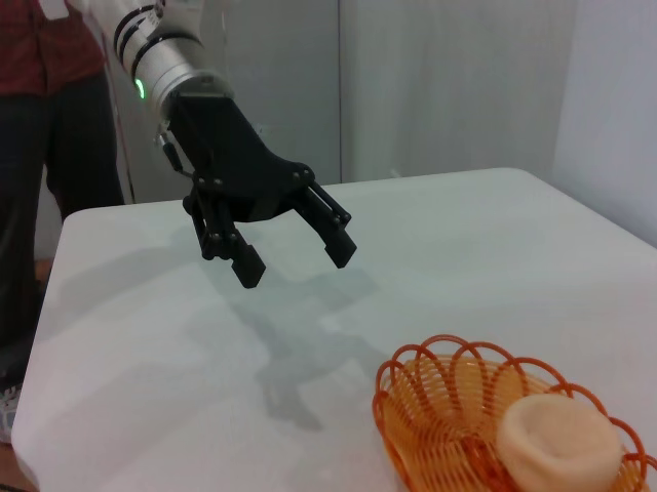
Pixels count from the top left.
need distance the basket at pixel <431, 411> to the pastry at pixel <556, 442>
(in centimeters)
Somewhere around 8.5 cm.

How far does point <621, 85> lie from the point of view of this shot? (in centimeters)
Maybe 71.9 cm.

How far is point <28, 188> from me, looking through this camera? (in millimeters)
Somewhere near 1108 mm.

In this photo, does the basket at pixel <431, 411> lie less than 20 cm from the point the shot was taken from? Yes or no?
No.

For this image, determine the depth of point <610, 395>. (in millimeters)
It's 463 mm away.

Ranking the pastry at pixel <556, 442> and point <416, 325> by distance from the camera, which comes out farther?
Point <416, 325>, I'd say.

